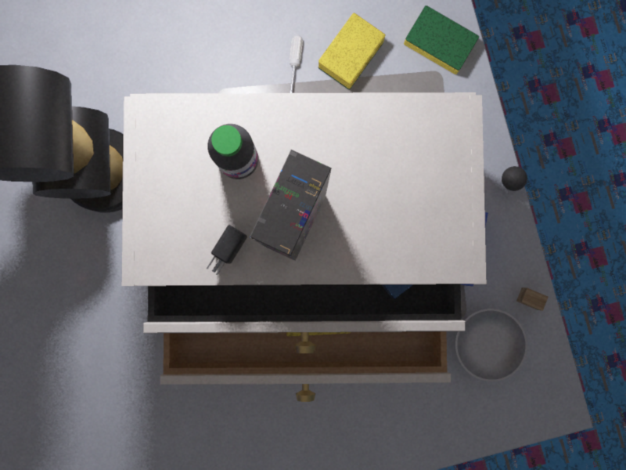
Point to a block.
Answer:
[532, 298]

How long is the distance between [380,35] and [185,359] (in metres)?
0.587

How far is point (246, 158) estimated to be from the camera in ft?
2.239

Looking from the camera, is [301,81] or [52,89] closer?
[52,89]

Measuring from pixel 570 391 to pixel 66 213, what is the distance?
86.3cm

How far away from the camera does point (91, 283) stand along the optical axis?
3.356 feet

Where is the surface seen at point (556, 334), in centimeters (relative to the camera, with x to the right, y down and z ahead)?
(39.4, 16.0, 102.3)

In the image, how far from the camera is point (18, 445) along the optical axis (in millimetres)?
1006

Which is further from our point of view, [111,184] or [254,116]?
[111,184]

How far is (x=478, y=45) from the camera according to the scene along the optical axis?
1.051 metres

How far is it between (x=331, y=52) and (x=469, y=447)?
668 millimetres

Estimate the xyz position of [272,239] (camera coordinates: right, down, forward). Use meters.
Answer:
(-0.036, 0.004, 0.558)

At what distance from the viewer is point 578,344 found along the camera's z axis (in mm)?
1686

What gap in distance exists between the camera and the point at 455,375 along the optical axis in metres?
1.017

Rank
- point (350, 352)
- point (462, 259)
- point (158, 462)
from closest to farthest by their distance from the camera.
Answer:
point (462, 259) < point (350, 352) < point (158, 462)

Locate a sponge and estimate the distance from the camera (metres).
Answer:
[351,51], 1.011 metres

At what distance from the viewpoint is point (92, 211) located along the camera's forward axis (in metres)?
1.030

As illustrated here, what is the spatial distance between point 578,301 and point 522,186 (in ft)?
2.706

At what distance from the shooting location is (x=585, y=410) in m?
1.015
